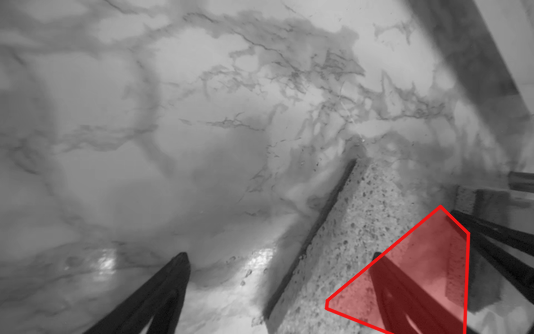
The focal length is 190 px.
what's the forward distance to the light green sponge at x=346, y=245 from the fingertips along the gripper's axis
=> 1.9 centimeters
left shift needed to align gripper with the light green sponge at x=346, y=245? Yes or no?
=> no
